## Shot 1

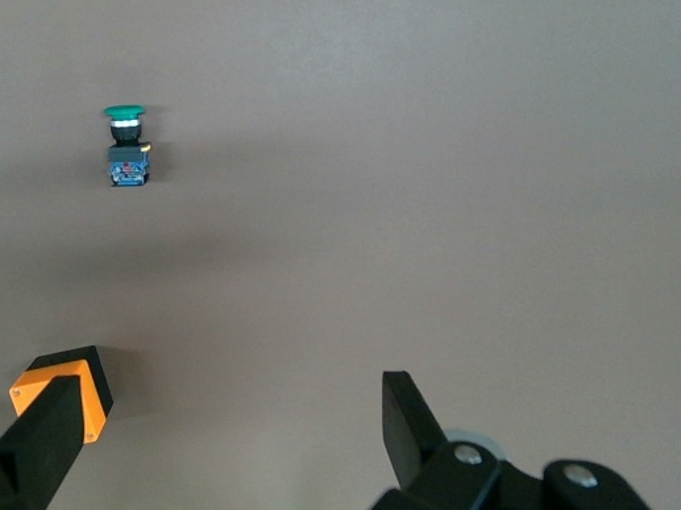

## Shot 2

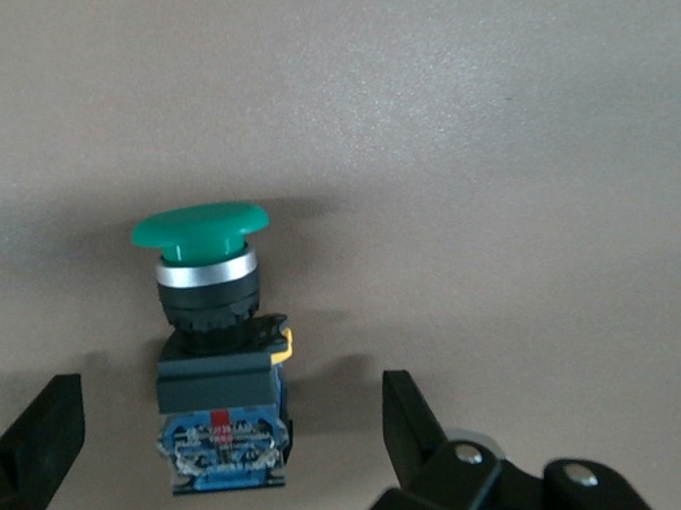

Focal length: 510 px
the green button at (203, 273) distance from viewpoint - 14 centimetres
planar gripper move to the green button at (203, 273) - 1 centimetre left, then 4 centimetres up
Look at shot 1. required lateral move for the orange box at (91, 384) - Left
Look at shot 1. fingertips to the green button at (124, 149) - 38 centimetres
